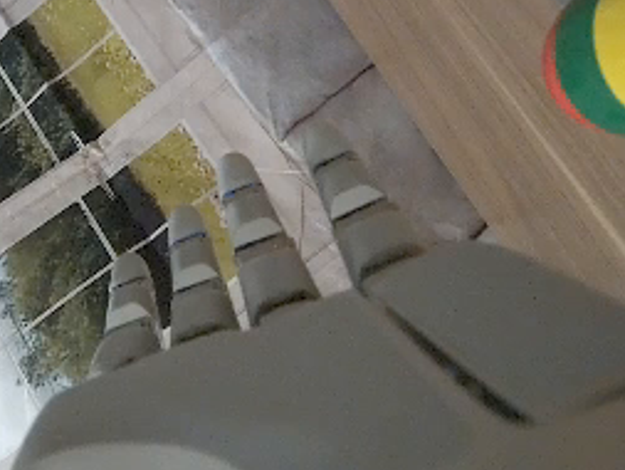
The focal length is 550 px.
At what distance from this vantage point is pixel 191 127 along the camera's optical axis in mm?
529

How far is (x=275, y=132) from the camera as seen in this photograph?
533 millimetres

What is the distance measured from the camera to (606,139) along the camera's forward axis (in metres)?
0.340

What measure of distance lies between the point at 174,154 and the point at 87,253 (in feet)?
0.403

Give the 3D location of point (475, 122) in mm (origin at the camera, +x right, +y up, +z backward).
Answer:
(108, 76, -450)

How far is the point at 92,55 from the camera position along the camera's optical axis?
0.524 meters

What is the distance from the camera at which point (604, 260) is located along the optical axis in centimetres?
42.5

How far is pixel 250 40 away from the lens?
53.7 centimetres

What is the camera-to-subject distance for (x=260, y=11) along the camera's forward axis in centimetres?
54.0

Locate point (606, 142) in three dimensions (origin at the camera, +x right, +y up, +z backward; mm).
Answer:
(139, 45, -341)

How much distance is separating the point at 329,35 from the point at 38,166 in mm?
307

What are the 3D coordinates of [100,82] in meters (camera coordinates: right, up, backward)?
(-0.213, 0.144, -0.523)

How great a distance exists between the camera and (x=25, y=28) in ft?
1.696

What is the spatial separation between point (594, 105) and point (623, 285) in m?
0.235

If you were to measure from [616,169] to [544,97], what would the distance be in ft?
0.158

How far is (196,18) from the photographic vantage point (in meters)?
0.534
